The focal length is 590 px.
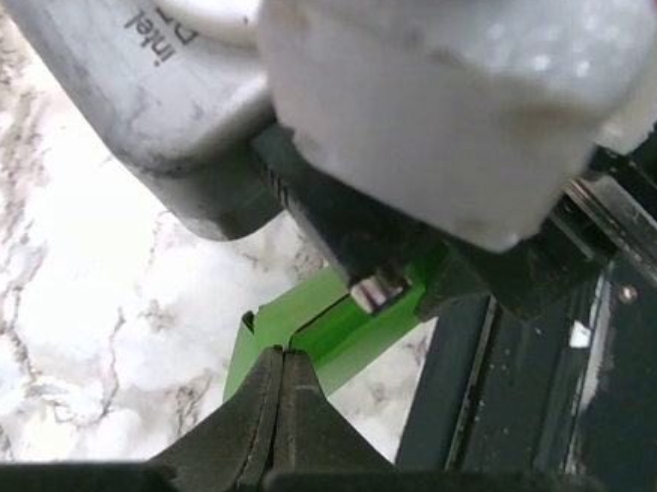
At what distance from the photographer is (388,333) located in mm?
189

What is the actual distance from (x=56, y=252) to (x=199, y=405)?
0.334ft

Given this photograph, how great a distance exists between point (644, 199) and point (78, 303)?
0.255 meters

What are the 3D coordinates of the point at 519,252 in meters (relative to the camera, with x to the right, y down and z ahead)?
(0.030, 0.001, 0.094)

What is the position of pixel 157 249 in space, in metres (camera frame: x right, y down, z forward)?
(-0.086, 0.002, 0.295)

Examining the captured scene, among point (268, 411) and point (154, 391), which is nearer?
point (268, 411)

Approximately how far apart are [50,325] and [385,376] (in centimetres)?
17.1

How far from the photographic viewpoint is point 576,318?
35.6 cm

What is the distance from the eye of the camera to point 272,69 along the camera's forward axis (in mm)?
46

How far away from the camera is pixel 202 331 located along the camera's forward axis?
0.292 meters

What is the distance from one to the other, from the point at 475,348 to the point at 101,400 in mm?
202

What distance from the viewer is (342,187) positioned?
0.050 meters

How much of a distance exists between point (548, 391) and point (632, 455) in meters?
0.064

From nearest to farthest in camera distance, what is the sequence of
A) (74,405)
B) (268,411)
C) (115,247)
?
(268,411) < (74,405) < (115,247)

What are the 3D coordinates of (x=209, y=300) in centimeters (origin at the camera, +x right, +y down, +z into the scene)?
(-6.0, 2.8, 29.6)

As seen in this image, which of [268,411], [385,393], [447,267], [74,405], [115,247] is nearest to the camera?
[268,411]

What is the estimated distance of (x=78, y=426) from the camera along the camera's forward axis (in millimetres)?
266

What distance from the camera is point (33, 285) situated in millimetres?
275

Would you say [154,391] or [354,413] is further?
[354,413]

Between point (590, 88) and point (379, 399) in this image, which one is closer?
point (590, 88)

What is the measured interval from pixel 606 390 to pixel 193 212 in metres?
0.348

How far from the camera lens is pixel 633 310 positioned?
1.192ft

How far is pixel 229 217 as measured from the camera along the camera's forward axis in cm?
6.4
